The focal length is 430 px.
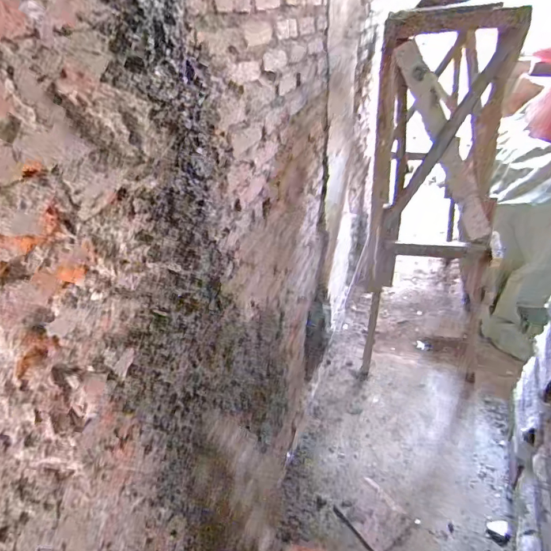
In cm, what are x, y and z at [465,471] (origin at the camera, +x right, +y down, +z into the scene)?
(71.5, 73.7, 158.0)

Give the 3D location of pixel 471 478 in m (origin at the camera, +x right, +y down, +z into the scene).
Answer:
(0.725, 0.750, 1.553)

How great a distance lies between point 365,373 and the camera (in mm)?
2032

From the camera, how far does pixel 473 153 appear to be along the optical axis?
5.378ft

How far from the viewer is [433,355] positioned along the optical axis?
2211mm

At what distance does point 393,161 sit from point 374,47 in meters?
0.810

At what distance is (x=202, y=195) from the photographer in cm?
75.5

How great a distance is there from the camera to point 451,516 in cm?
144.1

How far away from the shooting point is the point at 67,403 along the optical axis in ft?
1.744

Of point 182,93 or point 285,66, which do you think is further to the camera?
point 285,66

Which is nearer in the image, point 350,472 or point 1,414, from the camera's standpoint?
point 1,414

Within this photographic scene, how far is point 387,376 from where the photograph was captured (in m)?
2.036

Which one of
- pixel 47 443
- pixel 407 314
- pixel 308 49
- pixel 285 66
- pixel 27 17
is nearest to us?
pixel 27 17

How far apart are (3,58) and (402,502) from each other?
1.651 meters

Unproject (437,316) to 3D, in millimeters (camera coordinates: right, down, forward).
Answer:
(919, 235, 2419)

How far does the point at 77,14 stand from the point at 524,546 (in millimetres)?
1599

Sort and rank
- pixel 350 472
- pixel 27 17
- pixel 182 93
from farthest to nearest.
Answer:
pixel 350 472 > pixel 182 93 > pixel 27 17

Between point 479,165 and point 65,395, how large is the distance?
1.612 meters

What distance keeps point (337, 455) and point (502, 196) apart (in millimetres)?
1554

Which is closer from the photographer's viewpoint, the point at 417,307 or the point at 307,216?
the point at 307,216

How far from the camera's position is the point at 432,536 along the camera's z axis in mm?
1388

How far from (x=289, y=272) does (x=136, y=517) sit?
868mm

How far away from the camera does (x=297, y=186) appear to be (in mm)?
1340
